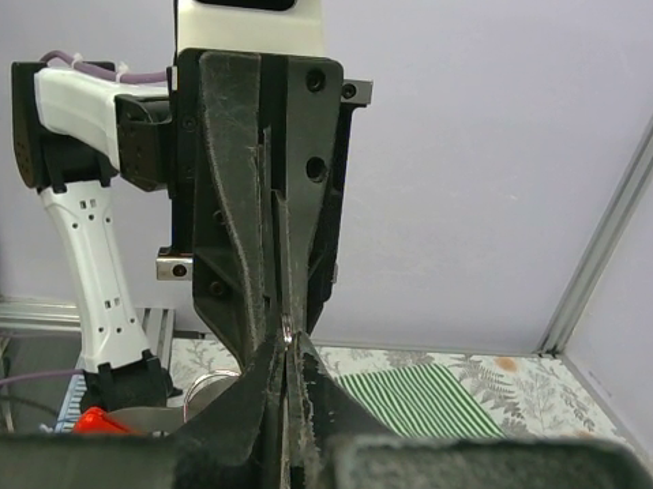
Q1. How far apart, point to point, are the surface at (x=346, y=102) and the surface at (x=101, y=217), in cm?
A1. about 39.5 cm

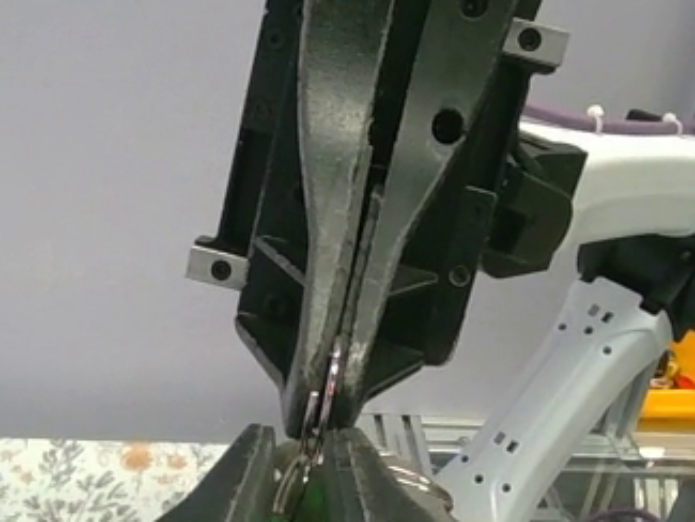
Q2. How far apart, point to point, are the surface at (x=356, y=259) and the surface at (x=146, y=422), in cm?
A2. about 74.0 cm

